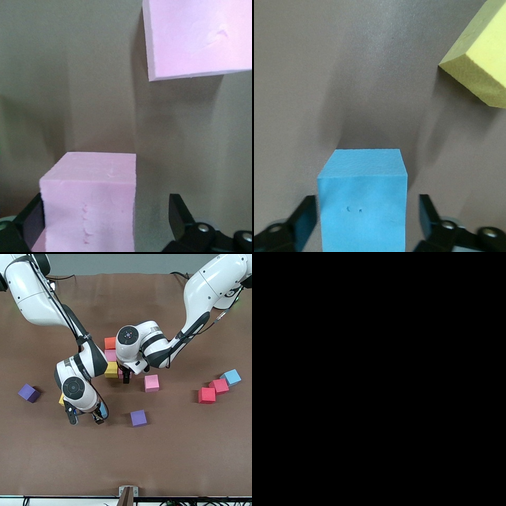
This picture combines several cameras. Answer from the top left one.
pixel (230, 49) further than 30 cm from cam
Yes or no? no
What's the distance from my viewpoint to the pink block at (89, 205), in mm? around 128 mm
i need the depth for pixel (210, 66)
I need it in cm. around 11.1 cm
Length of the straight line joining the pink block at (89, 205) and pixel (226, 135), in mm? around 128 mm
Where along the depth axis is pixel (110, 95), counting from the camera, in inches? around 6.8 in
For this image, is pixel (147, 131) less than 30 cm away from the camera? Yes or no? yes
